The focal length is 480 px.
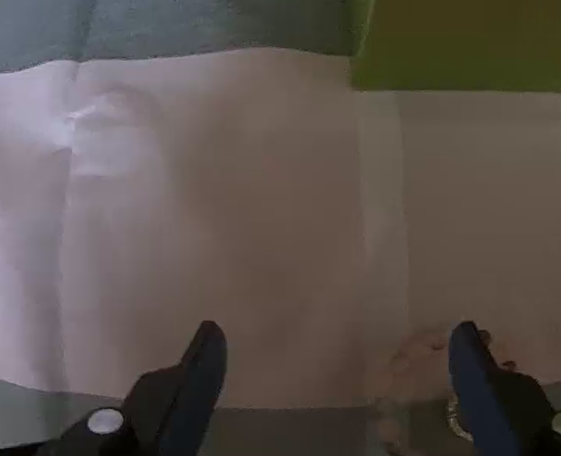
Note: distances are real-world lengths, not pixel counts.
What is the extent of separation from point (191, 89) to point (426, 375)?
0.443 ft

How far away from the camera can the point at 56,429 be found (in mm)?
152

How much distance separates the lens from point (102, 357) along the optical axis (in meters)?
0.157

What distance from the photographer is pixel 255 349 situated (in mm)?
156

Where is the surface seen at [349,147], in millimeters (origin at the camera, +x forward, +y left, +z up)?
(170, -25, 29)

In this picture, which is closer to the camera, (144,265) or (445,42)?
(445,42)

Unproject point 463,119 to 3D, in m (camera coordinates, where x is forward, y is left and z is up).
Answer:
(0.170, -0.069, 0.041)

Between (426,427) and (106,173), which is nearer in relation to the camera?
(426,427)

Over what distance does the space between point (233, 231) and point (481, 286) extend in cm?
8.8

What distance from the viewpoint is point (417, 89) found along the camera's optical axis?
174mm

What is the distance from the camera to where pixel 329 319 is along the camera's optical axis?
0.157m

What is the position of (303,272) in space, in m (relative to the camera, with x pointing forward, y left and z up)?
(0.161, -0.008, -0.015)

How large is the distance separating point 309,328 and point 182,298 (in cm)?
4.4

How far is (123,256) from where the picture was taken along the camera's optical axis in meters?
0.165

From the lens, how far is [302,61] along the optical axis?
0.179 meters

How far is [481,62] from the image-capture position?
0.153 m

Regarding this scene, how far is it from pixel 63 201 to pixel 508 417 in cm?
16.2

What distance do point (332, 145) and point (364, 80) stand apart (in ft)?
0.089

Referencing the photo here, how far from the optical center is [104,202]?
0.170 metres

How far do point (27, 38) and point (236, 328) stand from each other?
16.2 centimetres
